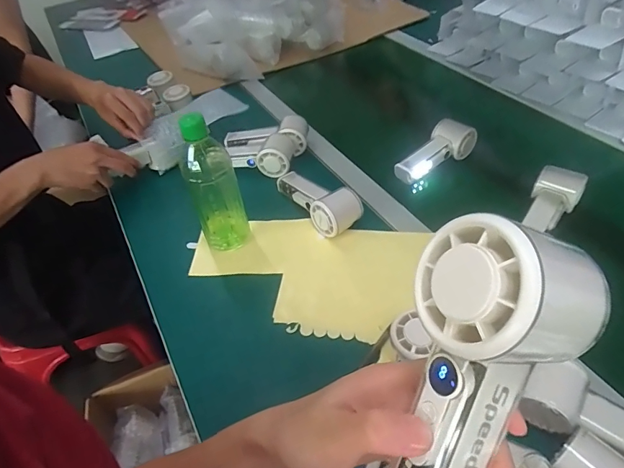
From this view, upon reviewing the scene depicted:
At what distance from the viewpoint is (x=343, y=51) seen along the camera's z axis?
1.102m

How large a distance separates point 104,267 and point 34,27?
1330mm

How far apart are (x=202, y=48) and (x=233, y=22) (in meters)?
0.122

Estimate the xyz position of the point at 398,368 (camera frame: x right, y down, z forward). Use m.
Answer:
(0.044, 0.069, 0.215)

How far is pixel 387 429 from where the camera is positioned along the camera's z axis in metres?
0.179

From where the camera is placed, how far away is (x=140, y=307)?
765mm

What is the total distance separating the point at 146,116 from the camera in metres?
0.703

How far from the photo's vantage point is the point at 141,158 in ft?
2.406

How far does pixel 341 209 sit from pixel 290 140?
7.66 inches

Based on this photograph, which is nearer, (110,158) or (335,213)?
(335,213)

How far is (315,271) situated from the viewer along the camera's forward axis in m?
0.564

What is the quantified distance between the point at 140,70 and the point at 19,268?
2.417ft

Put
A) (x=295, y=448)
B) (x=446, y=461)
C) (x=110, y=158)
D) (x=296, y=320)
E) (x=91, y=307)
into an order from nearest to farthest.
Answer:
(x=446, y=461) → (x=295, y=448) → (x=296, y=320) → (x=110, y=158) → (x=91, y=307)

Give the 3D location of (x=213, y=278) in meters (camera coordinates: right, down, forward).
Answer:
(-0.138, 0.062, 0.581)

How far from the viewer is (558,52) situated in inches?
32.20

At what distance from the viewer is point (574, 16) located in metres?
0.755

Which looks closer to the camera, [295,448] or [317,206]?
[295,448]

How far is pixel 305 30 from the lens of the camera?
3.328ft

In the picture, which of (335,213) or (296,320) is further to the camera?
(335,213)

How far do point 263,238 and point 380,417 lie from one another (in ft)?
1.547

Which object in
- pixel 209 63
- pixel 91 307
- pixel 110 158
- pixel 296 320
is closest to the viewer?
pixel 296 320

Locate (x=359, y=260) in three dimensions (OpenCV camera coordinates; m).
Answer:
(0.063, 0.035, 0.554)

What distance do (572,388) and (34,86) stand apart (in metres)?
0.962
